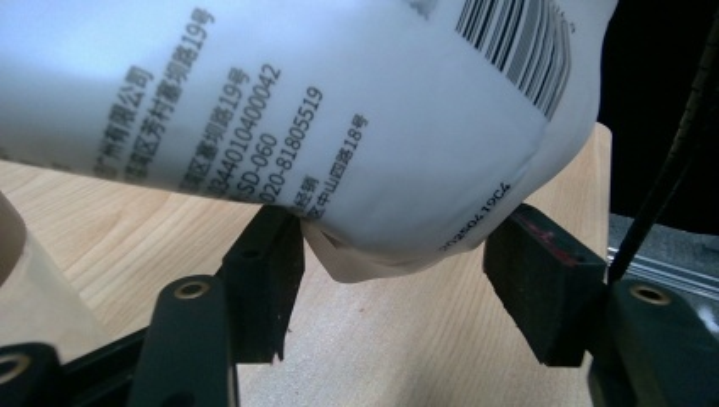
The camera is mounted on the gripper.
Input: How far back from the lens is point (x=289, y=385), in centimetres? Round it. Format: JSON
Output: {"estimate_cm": 14}
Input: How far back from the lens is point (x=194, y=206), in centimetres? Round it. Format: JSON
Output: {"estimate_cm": 23}
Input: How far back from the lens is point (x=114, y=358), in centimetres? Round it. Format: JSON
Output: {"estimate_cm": 6}
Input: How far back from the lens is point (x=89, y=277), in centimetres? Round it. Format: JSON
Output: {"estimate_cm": 18}
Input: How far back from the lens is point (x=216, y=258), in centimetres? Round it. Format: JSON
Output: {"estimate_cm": 19}
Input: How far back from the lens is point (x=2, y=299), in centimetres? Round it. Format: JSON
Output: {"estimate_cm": 8}
